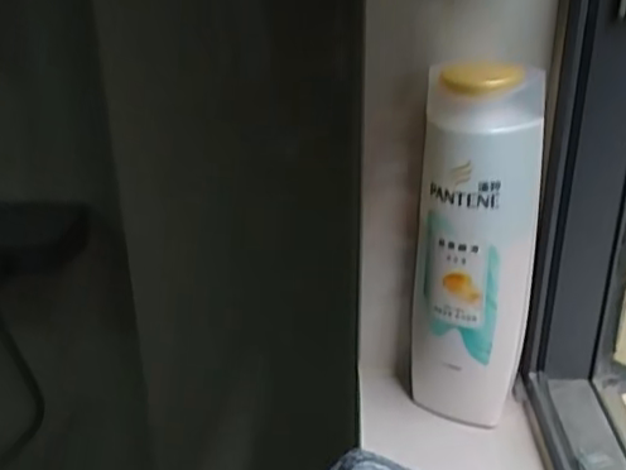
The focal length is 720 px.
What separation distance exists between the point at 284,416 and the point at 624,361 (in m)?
0.690

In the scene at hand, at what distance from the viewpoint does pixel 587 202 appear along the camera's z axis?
16.91 inches

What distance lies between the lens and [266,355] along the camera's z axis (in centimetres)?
105.7

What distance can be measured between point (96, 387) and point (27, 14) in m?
0.608

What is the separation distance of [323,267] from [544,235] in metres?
0.469

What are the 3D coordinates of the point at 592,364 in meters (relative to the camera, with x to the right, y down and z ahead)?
(0.189, 0.088, 0.497)

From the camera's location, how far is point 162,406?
1.174 meters

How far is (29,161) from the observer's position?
1039 millimetres

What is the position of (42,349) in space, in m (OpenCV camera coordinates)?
(-0.427, 0.180, 1.130)

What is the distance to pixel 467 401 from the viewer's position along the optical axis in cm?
45.2

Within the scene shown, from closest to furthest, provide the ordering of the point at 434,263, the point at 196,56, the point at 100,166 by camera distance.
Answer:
the point at 434,263
the point at 196,56
the point at 100,166

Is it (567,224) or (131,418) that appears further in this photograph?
(131,418)

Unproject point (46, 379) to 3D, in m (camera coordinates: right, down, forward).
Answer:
(-0.435, 0.236, 1.167)

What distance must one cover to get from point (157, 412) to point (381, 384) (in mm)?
766

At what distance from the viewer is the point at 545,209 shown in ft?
1.341

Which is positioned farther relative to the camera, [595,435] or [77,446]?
[77,446]

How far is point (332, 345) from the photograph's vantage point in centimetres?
99.9

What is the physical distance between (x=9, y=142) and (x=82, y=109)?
203 millimetres

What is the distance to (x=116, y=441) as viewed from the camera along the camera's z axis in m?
1.217

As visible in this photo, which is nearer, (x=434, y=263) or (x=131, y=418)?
(x=434, y=263)

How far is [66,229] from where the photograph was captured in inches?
41.59

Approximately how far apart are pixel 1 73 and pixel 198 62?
42.2 cm

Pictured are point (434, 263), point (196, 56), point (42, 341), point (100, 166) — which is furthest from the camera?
point (42, 341)
